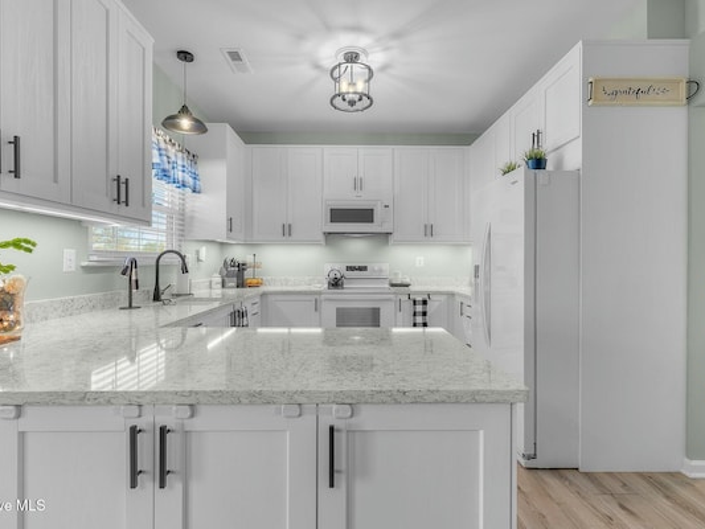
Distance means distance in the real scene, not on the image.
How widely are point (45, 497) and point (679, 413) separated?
2.93m

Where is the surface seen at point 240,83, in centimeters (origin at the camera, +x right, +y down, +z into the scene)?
(-93, -150, 340)

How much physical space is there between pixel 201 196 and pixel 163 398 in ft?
10.2

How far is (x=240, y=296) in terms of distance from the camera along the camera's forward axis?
3.32 m

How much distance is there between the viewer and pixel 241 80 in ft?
10.9

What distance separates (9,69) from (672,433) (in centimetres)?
346

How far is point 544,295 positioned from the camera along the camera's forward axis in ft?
7.76

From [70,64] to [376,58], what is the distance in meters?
2.00

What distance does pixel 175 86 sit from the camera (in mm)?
3424

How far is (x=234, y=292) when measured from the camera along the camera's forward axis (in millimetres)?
3739

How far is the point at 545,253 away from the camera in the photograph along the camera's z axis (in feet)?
7.76

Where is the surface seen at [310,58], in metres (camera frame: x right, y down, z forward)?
(-0.31, -1.50, 2.98)

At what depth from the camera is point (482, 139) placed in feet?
13.2

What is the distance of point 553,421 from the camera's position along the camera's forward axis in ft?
7.77

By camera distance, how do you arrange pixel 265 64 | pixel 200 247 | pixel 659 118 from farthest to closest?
pixel 200 247 → pixel 265 64 → pixel 659 118

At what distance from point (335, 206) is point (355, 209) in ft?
0.70

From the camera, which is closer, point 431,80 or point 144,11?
point 144,11

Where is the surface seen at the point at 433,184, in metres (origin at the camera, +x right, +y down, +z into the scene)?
(0.87, -0.87, 4.40)

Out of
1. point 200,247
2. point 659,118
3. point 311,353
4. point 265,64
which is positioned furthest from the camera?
point 200,247

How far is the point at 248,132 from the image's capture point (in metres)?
4.67

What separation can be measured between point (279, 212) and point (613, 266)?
123 inches

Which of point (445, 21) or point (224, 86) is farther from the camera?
point (224, 86)

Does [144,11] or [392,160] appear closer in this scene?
[144,11]
